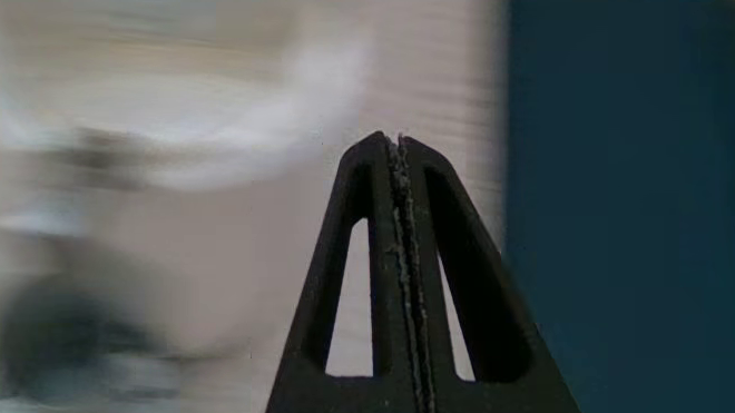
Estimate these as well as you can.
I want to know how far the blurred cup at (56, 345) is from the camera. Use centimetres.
approximately 45.8 cm
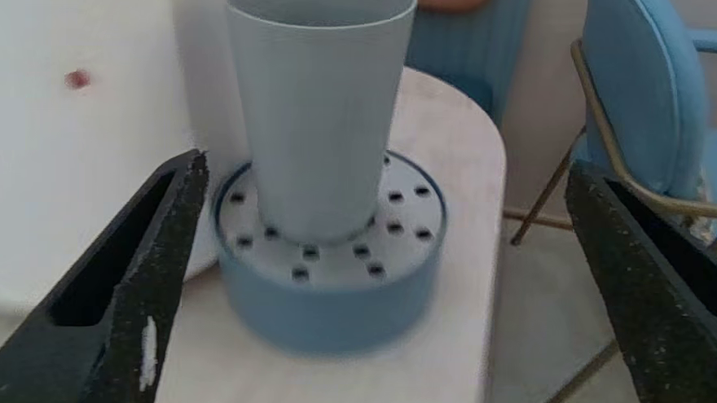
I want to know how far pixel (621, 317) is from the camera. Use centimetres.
approximately 11.0 cm
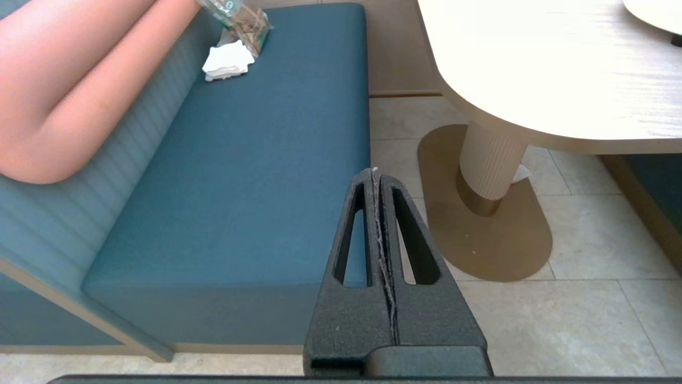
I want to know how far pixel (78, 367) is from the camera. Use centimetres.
approximately 95.2 cm
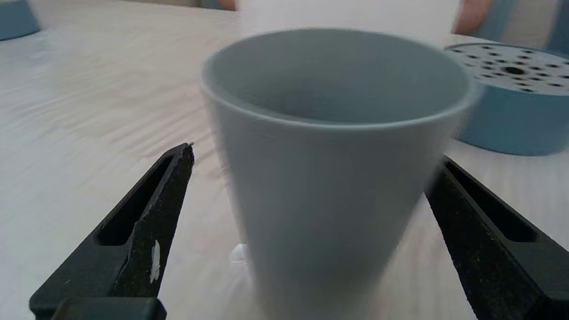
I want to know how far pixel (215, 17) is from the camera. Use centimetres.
approximately 68.7 cm
